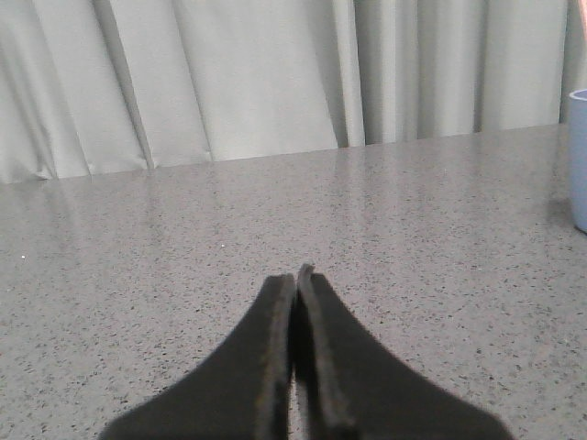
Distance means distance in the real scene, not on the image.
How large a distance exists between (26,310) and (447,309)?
0.290 m

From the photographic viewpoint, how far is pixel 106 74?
62.9 centimetres

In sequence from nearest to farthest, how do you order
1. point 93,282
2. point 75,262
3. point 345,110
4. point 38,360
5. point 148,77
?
point 38,360 < point 93,282 < point 75,262 < point 148,77 < point 345,110

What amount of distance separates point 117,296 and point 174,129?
0.378 meters

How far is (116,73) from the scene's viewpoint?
635 mm

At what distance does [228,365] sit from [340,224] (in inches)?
13.70

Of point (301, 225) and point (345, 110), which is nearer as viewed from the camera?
point (301, 225)

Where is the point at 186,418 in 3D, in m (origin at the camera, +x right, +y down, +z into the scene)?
(-0.014, 0.028, 0.058)

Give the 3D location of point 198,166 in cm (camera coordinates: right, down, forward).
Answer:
(-14.3, -5.0, 67.3)

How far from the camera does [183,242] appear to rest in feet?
1.347

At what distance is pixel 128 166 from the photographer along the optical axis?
2.227 ft

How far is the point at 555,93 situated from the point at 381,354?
757 mm

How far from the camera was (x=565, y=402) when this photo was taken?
20.3 cm

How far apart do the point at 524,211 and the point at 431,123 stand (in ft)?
1.145

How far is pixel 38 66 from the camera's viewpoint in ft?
2.043

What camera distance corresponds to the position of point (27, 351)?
10.95 inches

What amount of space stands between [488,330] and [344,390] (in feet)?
0.724

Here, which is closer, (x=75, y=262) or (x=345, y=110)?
(x=75, y=262)

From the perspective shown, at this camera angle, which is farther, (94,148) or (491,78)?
(491,78)

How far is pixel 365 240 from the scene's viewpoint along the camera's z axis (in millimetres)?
378

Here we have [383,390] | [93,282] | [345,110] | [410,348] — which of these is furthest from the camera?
[345,110]

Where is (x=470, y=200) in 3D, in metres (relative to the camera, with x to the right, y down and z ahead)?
(0.172, 0.001, 0.442)

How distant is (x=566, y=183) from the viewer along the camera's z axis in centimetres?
46.1
